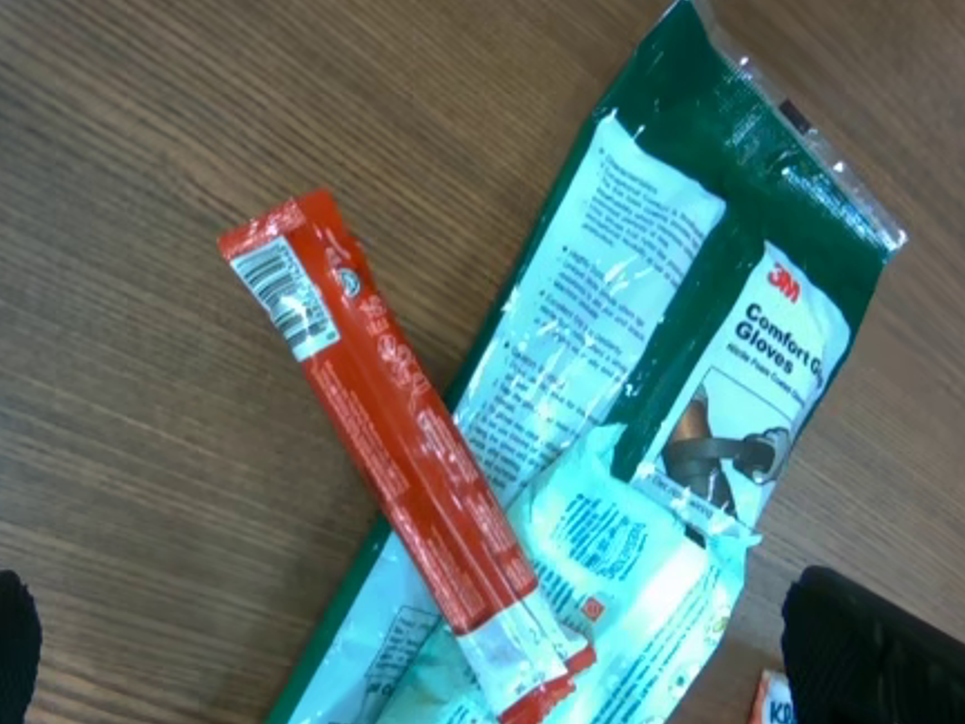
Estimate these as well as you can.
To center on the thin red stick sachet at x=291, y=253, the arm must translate left.
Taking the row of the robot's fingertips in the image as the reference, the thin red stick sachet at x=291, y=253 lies above it.
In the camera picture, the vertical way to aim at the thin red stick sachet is up.
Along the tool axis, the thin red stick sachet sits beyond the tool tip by 4 inches.
